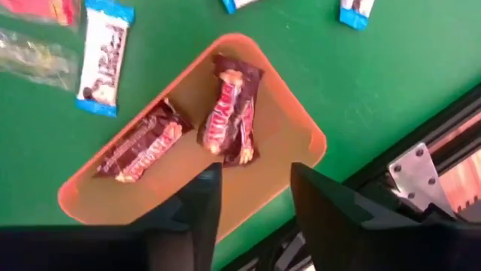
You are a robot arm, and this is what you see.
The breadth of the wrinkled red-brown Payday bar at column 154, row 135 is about 32 millimeters.
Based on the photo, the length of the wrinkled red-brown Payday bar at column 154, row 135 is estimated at 78 millimeters.
